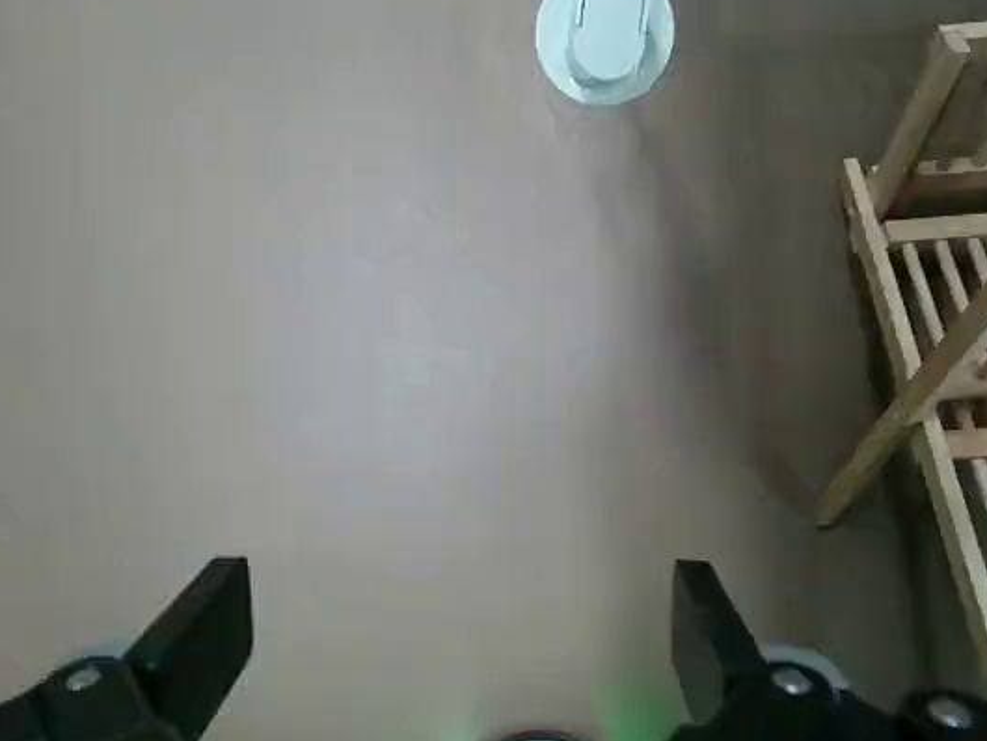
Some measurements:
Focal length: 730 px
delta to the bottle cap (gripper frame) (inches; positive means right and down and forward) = [+1.8, -6.2, +6.2]
